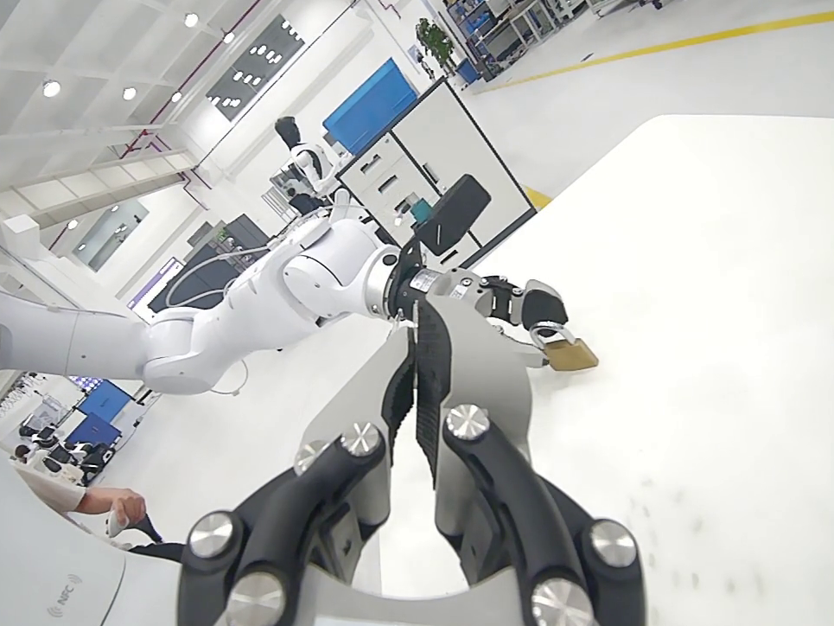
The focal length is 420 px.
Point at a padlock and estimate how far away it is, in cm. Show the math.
Location: (571, 355)
Opposite edges: (540, 321), (580, 369)
Size in pixels = sqrt((580 - 540)^2 + (369 - 321)^2) = 62 px
Actual size ≈ 5.7 cm
Distance from the camera = focal length * actual size / size in pixels = 420 * 5.7 / 62 = 38.6 cm
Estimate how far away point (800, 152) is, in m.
0.357
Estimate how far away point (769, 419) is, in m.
0.239
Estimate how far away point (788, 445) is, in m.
0.223
